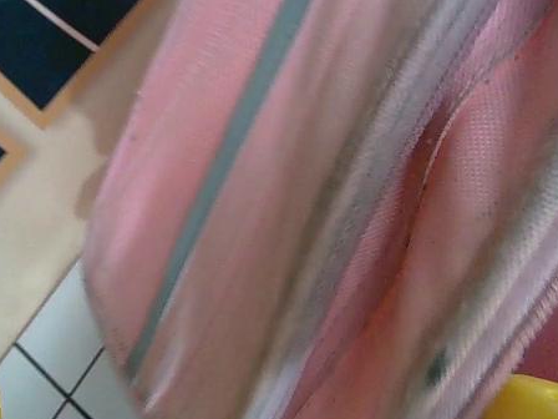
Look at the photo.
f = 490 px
depth of the point at <16, 1> - 35.6 cm
3D distance between the point at <110, 52> and the point at <37, 382> - 28.2 cm
the point at <55, 364> range from camera - 37.2 cm
the point at <8, 66> depth estimate - 36.1 cm
depth of the point at <19, 329> - 40.9 cm
the point at <16, 1> / the point at <55, 364> distance - 28.1 cm
the point at <110, 52> compared to the point at <107, 398>, nearer - The point at <107, 398>
